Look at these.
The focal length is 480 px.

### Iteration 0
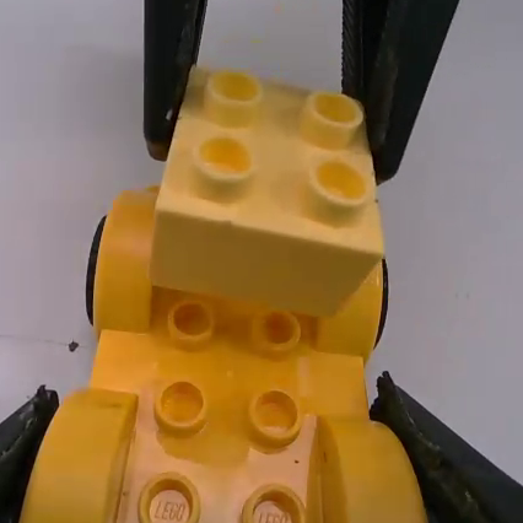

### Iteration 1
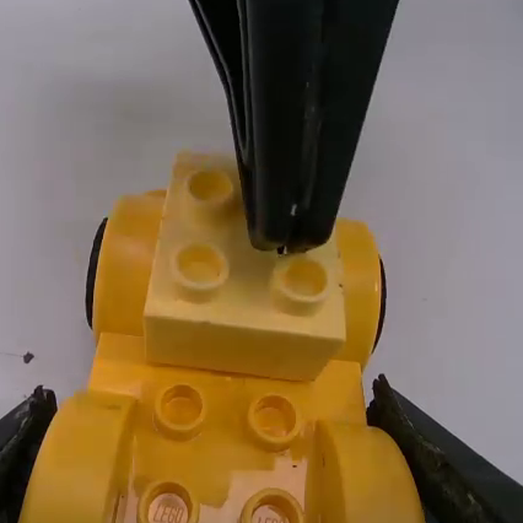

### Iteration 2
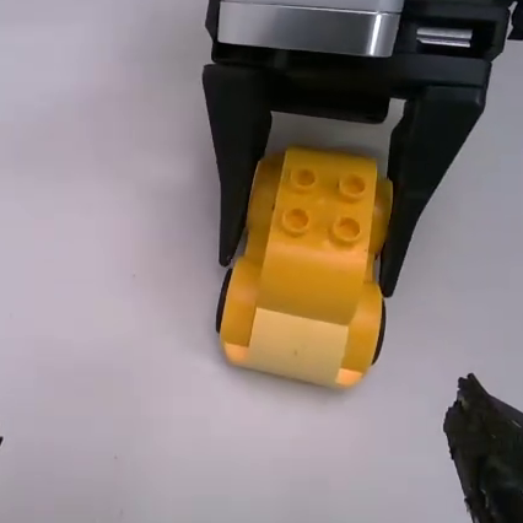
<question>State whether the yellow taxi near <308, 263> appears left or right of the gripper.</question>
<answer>Right.</answer>
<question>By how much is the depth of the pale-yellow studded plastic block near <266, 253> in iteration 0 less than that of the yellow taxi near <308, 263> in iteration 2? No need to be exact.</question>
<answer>9 centimetres.</answer>
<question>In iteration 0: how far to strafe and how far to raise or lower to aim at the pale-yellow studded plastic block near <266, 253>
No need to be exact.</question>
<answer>Right by 1 centimetre and up by 4 centimetres.</answer>
